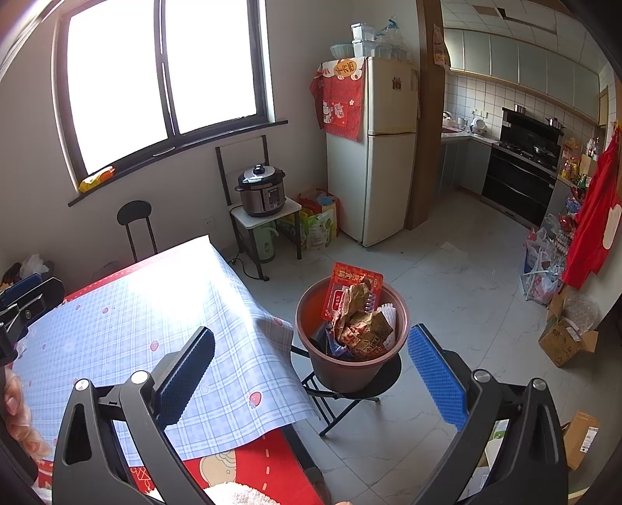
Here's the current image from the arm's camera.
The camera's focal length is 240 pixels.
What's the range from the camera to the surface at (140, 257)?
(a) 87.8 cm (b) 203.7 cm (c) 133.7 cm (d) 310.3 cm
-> c
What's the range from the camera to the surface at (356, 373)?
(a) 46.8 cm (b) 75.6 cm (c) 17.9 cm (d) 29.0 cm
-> a
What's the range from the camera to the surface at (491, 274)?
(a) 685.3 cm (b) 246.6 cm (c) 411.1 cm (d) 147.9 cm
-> d
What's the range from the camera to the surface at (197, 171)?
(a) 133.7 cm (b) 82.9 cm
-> a
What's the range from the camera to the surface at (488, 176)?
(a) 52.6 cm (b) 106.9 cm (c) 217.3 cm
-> c
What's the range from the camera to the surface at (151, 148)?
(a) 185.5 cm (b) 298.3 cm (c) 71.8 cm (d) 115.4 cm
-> d
